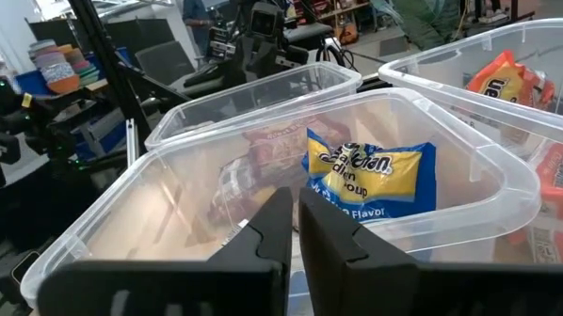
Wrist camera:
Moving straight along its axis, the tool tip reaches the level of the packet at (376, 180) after 103 mm.
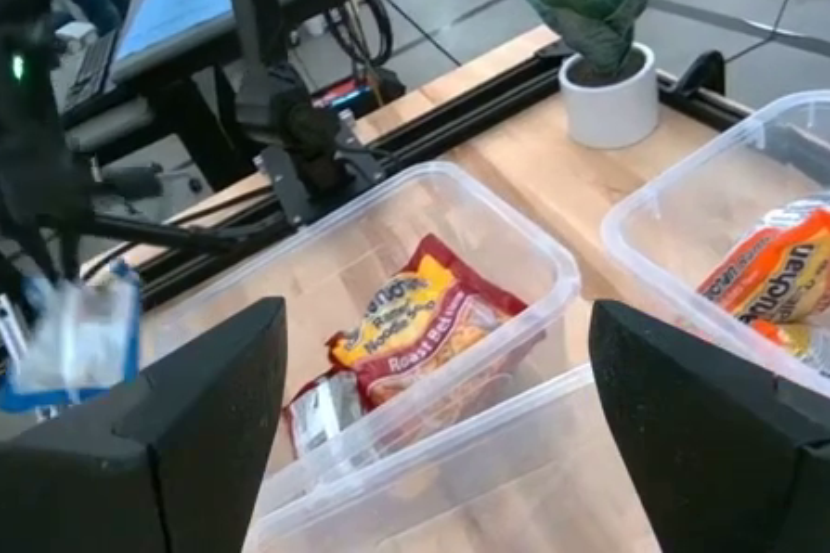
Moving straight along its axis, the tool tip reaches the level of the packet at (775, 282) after 220 mm.
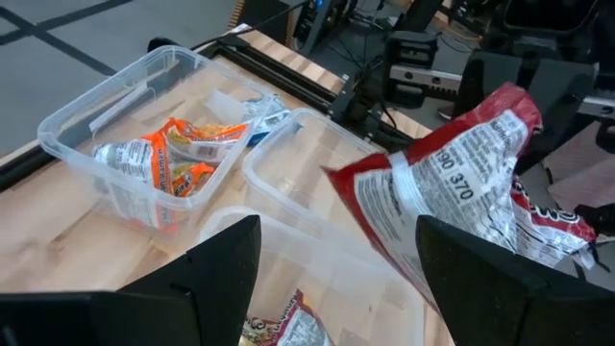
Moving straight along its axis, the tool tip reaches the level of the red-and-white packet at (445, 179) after 33 mm.
